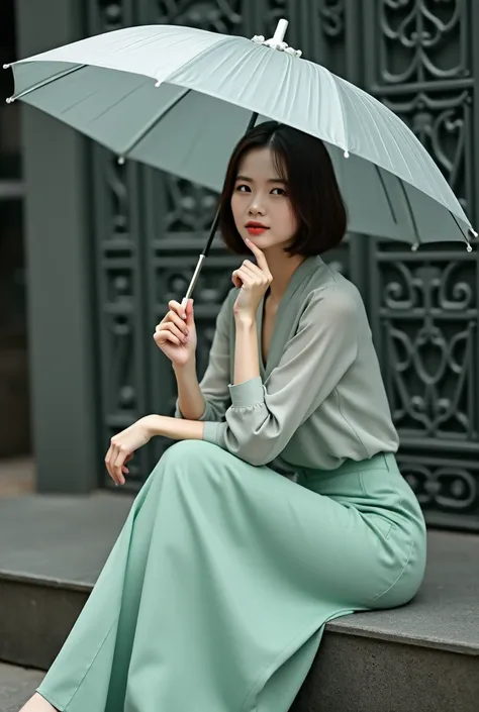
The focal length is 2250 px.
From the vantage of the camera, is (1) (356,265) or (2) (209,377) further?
(1) (356,265)

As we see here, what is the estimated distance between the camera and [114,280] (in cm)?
919

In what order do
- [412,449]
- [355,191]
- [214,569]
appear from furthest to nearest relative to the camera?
[412,449]
[355,191]
[214,569]

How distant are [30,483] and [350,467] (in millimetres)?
4329

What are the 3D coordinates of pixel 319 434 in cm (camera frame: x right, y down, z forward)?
(21, 20, 577)

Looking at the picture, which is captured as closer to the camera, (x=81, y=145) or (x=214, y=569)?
(x=214, y=569)

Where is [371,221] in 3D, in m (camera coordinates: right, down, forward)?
(0.37, -0.38, 6.35)

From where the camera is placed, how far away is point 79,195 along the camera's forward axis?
9113 millimetres

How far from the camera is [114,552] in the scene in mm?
5391

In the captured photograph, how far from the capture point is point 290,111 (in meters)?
4.84

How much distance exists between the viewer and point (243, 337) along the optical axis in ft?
18.1

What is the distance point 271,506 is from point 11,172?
20.9ft

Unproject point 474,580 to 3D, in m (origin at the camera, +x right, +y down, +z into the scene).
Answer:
(0.68, 0.65, 6.50)

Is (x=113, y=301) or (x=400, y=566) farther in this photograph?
(x=113, y=301)

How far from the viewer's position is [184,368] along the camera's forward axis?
582 centimetres

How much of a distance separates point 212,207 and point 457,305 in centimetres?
140

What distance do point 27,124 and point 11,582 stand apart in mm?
2878

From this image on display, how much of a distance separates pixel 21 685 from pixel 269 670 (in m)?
1.49

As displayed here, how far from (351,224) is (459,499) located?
66.7 inches

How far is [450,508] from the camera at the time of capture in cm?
782

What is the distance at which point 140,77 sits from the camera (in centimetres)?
638

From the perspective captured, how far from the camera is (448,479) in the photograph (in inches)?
310

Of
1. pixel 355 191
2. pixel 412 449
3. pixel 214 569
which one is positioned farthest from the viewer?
pixel 412 449
